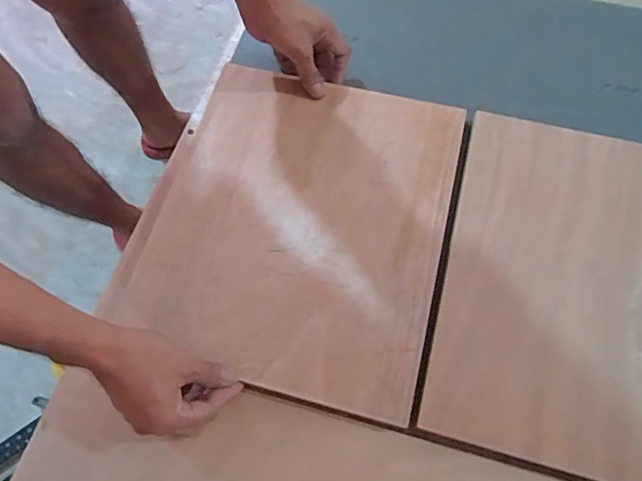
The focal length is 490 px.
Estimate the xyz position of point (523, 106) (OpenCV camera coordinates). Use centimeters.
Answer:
(25.9, -17.2, 63.8)

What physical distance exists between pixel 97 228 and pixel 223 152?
1.878ft

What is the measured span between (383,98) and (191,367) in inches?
15.07

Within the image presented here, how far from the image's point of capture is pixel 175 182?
21.94 inches

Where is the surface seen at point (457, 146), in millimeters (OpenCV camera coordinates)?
(157, -109, 573)

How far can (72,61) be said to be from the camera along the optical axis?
3.871ft

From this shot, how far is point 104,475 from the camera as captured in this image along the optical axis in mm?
452

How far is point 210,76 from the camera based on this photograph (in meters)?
1.207

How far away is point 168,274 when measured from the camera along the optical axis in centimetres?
51.4

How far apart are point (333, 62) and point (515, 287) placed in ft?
1.119

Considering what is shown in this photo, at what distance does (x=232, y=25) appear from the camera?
4.171ft

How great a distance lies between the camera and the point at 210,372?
0.442m

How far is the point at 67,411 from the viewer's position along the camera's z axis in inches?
18.36

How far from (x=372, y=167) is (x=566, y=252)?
0.227 metres

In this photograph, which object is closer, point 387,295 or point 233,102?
point 387,295

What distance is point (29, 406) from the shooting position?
84.8 cm

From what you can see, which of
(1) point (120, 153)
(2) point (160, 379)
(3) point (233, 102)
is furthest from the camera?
(1) point (120, 153)

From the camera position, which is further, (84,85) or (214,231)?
(84,85)

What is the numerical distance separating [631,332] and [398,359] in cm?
22.9

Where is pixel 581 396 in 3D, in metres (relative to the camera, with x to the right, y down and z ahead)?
(0.243, 0.146, 0.468)

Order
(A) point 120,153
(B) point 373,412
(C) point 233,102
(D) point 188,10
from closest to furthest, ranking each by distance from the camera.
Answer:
(B) point 373,412 < (C) point 233,102 < (A) point 120,153 < (D) point 188,10

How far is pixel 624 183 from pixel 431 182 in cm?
22.4

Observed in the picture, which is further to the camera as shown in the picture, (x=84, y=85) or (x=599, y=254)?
(x=84, y=85)
